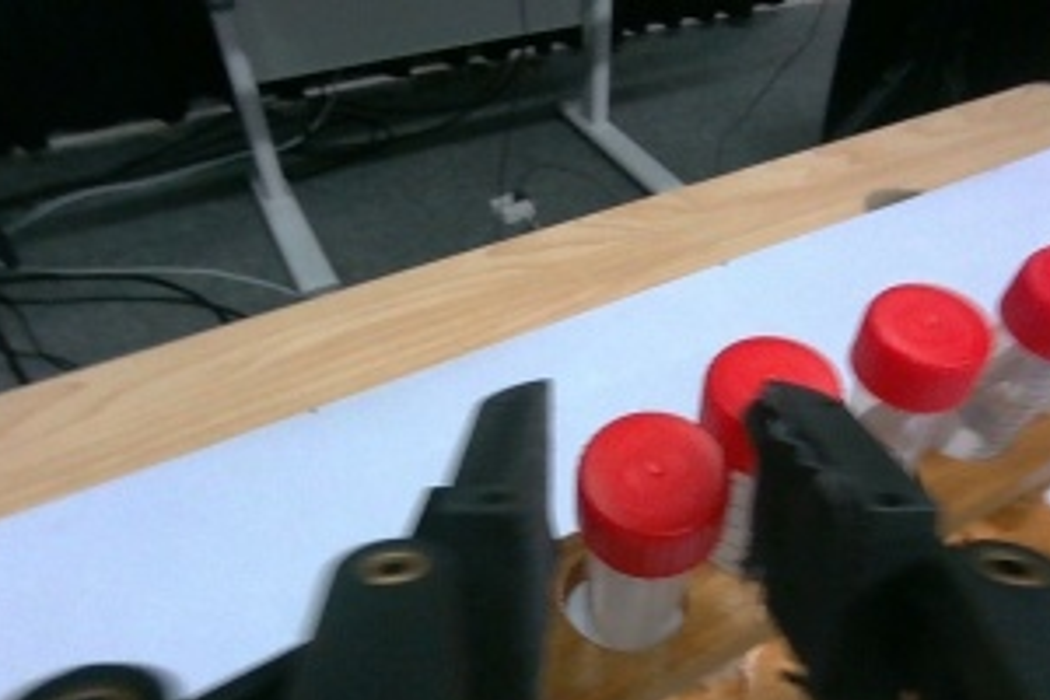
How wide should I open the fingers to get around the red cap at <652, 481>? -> 0.016 m
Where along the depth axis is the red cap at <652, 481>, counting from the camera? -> 0.086 m
